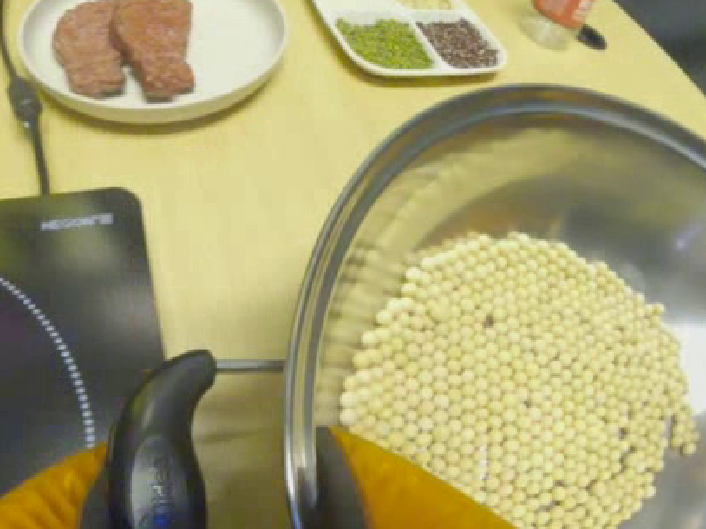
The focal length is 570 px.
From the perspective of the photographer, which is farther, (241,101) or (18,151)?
(241,101)

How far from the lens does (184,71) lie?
36.9 cm

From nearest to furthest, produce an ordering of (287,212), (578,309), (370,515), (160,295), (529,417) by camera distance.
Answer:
1. (370,515)
2. (529,417)
3. (578,309)
4. (160,295)
5. (287,212)

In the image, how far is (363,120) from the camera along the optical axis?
408 mm

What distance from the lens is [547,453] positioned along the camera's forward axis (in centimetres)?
21.0

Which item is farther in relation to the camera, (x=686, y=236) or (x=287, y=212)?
(x=287, y=212)

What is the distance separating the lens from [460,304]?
0.234m

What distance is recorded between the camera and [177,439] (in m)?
0.116

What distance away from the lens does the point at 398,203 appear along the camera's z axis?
0.668 ft

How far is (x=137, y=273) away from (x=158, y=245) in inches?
2.76

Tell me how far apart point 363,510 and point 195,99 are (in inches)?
12.33

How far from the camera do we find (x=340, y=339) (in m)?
0.194

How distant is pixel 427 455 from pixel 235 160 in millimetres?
253

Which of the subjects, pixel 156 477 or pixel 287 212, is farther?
pixel 287 212

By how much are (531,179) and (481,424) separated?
0.406 ft

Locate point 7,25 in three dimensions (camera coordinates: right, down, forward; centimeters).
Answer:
(-29.4, -23.6, 37.2)

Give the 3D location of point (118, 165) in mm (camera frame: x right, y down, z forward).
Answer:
(-153, -73, 334)

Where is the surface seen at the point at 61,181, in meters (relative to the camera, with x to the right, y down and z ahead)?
(-0.186, -0.059, 0.317)

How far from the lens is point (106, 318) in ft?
0.760

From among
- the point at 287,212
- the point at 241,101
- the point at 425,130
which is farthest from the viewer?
the point at 241,101

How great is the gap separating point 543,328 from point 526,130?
9.8cm

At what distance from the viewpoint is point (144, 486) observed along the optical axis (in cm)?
10.6

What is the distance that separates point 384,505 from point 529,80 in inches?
19.06
